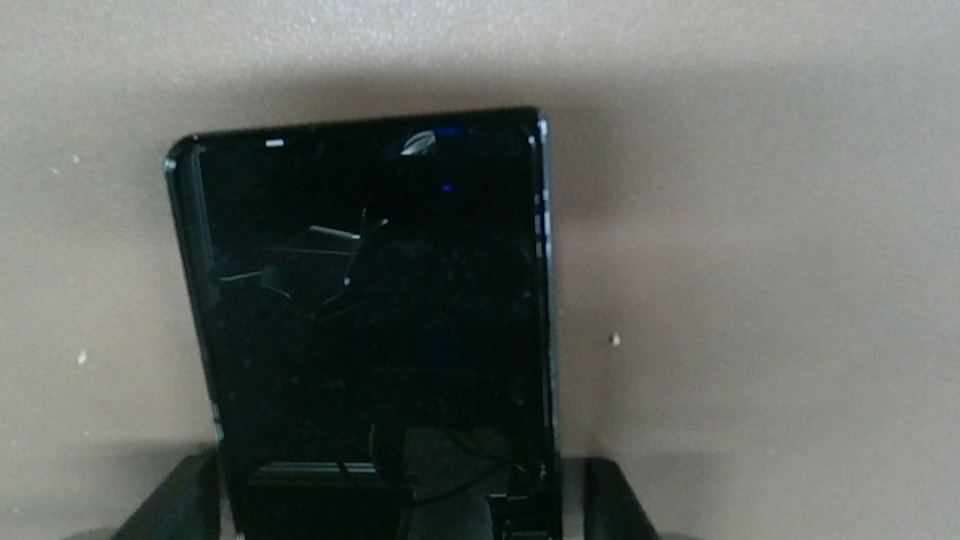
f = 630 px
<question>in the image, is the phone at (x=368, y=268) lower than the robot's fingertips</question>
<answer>No.</answer>
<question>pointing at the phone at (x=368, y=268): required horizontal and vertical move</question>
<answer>Left 0 centimeters; up 6 centimeters.</answer>
